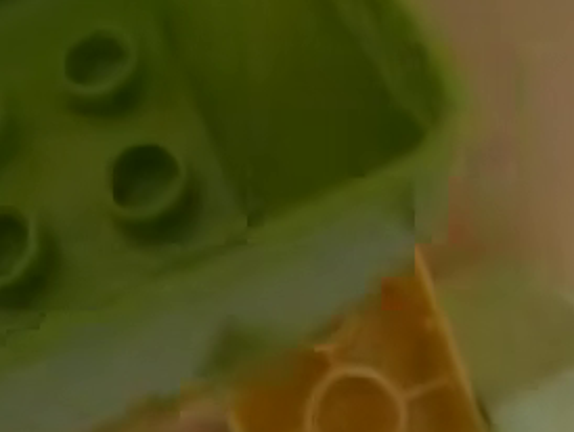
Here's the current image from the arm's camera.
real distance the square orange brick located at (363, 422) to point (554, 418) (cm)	2.5
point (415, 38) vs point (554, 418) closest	point (415, 38)
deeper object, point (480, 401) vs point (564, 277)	point (564, 277)
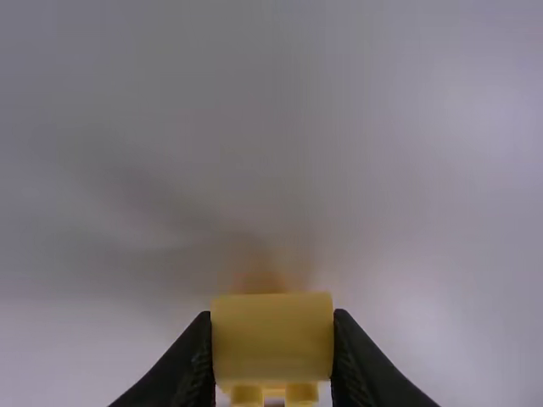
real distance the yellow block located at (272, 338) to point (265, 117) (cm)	5.4
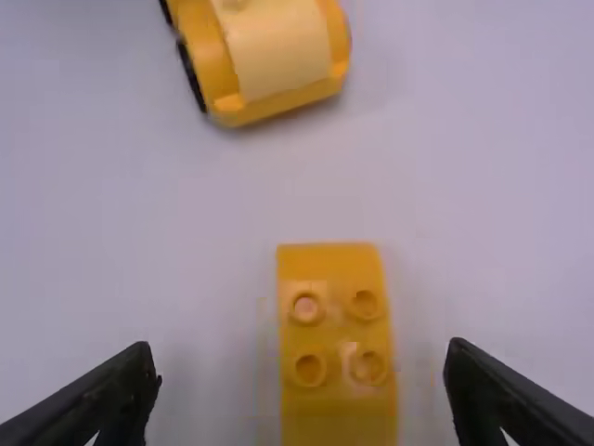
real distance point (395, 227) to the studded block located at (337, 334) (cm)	5.4
